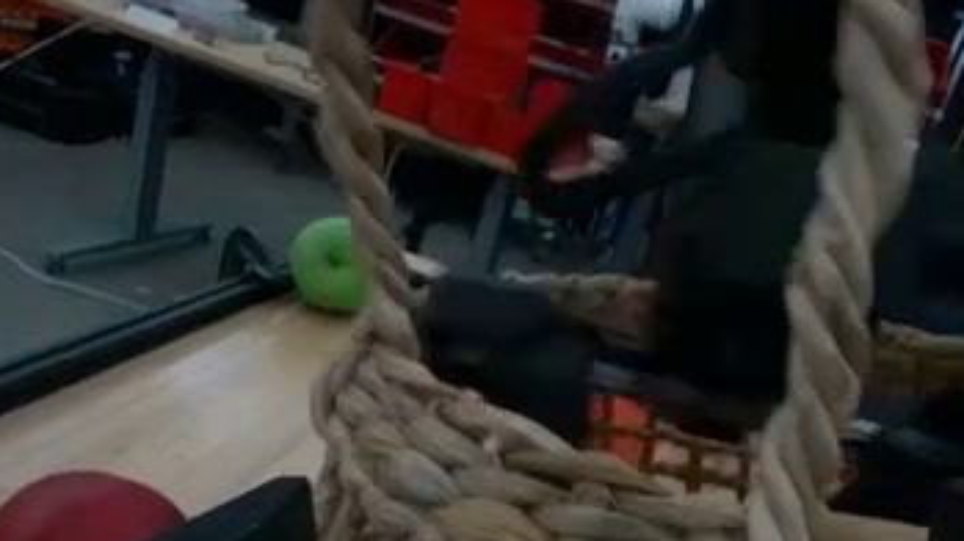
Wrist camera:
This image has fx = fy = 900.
To put the red fruit at x=81, y=514 at the image centre by turning the camera, should the camera turn left or right?
Options: right | left
left
For the red fruit at x=81, y=514 to switch to the other side of the gripper, must it move left or right in the camera's view?
Options: left | right
right
